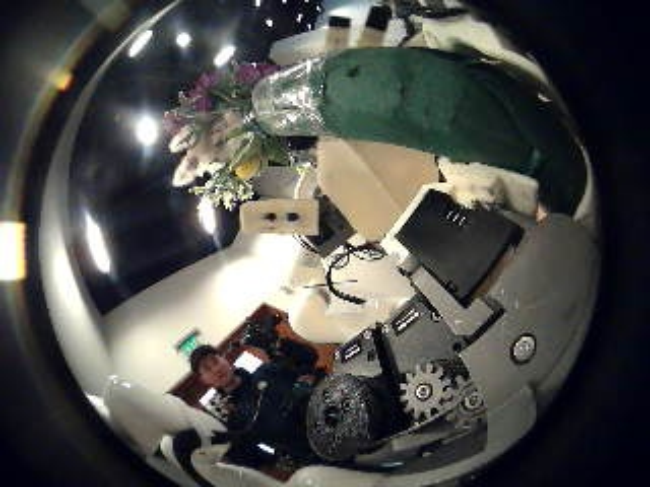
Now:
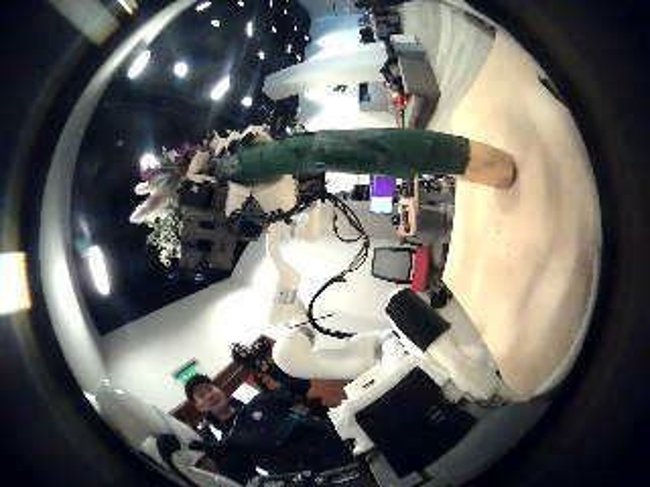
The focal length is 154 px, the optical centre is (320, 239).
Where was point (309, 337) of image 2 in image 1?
[326, 301]
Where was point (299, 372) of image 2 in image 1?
[316, 337]
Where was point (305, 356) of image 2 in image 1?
[322, 320]
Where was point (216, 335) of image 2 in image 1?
[218, 303]
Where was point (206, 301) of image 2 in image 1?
[207, 269]
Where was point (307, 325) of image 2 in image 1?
[325, 288]
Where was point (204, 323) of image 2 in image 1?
[206, 291]
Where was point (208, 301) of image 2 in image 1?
[209, 269]
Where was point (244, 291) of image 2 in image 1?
[246, 258]
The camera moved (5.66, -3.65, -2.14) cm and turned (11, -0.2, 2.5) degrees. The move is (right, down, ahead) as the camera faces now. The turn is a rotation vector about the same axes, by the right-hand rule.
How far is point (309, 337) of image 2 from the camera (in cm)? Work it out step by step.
Match in image 1: (326, 301)
Lens distortion: too large to triangulate
Depth by eye ≈ 38.4 cm
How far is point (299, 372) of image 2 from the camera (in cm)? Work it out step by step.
Match in image 1: (316, 337)
Lens distortion: too large to triangulate
Depth by eye ≈ 32.0 cm
